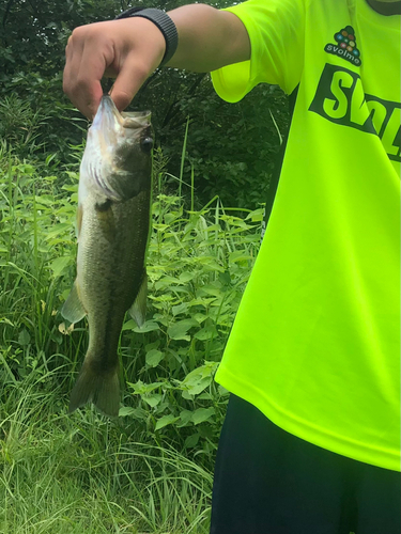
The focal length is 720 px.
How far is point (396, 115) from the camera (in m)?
0.741
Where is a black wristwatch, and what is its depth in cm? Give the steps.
Pixel: (160, 25)
Endpoints: (130, 8), (176, 46)
Apparent size = √((176 − 130)² + (46 − 8)²) = 60 px
True size ≈ 5.7 cm
Depth = focal length × true size / apparent size = 720 × 5.7 / 60 = 68.4 cm
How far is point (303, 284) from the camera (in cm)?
72.3
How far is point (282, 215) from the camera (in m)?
0.745
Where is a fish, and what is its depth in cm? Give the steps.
Pixel: (109, 246)
Endpoints: (99, 409), (112, 101)
Apparent size = √((112 − 99)² + (409 − 101)²) = 308 px
True size ≈ 33.8 cm
Depth = focal length × true size / apparent size = 720 × 33.8 / 308 = 79.0 cm
